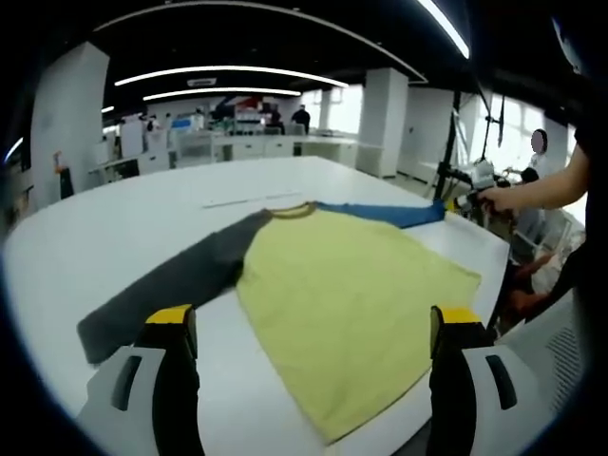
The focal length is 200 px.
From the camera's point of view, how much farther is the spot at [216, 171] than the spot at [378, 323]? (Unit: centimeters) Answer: 58.8
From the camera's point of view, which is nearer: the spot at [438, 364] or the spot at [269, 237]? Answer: spot at [438, 364]
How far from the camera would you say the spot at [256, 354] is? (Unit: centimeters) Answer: 16.6
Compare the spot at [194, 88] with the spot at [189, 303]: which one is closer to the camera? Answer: spot at [189, 303]
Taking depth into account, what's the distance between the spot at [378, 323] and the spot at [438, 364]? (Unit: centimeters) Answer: 16.6
